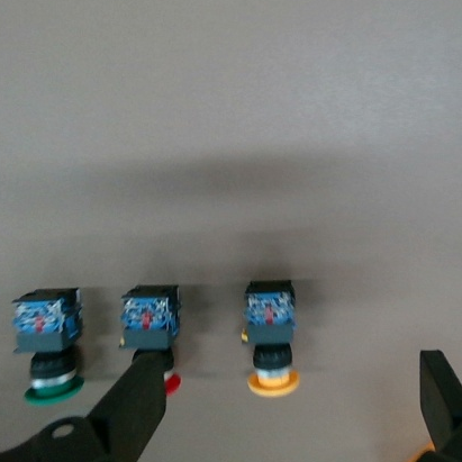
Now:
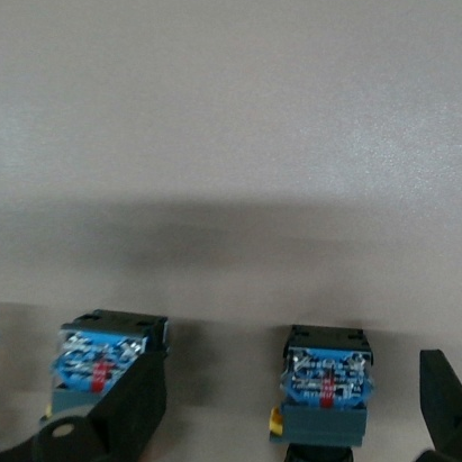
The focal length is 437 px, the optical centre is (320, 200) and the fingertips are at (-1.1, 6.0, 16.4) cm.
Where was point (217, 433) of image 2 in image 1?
[216, 345]
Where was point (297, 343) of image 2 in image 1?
[250, 291]
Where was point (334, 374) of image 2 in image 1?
[271, 306]
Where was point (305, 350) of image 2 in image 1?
[254, 294]
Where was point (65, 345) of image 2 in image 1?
[125, 307]
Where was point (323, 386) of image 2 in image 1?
[266, 313]
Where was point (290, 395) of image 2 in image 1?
[249, 319]
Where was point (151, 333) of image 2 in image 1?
[170, 295]
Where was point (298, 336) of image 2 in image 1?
[251, 287]
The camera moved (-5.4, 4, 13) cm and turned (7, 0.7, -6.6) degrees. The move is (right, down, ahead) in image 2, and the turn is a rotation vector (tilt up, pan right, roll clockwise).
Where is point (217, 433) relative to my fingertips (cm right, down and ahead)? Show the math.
Same point in image 1: (216, 345)
Lens distortion: small
Without the rotation = (216, 345) rotated by (-7, -0.7, 6.6) degrees = (185, 393)
Shift in y = 393 − 433 = -40 px
Pixels from centre = 393 − 200 = 193 px
Depth = (focal length × move down − pixels from centre × move ahead) ÷ shift = (437 × 4 − 193 × 13) ÷ (-40) = (1748 − 2509) ÷ (-40) = -761 ÷ (-40) = 19.0 cm
Right of the camera = (x − centre x) × depth ÷ focal length = (217 − 320) × 19.0 ÷ 437 = -4.5 cm
Down from the camera = (y − centre y) × depth ÷ focal length = (433 − 200) × 19.0 ÷ 437 = 10.1 cm
From the fingertips = (right, down, depth) − fingertips = (-4.5, 10.1, 19.0) − (-1.1, 6.0, 16.4) = (-3.4, 4.1, 2.6) cm
Between the fingers? no
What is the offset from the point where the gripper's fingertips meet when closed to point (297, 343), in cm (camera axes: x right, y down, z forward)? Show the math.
Same point in image 1: (250, 291)
Lens distortion: small
Without the rotation = (250, 291) rotated by (-7, -0.7, 6.6) degrees = (229, 339)
Shift in x = 229 − 297 = -68 px
Pixels from centre = 229 − 320 = -91 px
Depth = (focal length × move right − pixels from centre × move ahead) ÷ shift = (437 × (-5.4) − (-91) × 13) ÷ (-68) = (-2359.8 − (-1183)) ÷ (-68) = -1176.8 ÷ (-68) = 17.3 cm
Right of the camera = (x − centre x) × depth ÷ focal length = (297 − 320) × 17.3 ÷ 437 = -0.9 cm
Down from the camera = (y − centre y) × depth ÷ focal length = (343 − 200) × 17.3 ÷ 437 = 5.7 cm
From the fingertips = (right, down, depth) − fingertips = (-0.9, 5.7, 17.3) − (-1.1, 6.0, 16.4) = (0.2, -0.3, 0.9) cm
Between the fingers? maybe
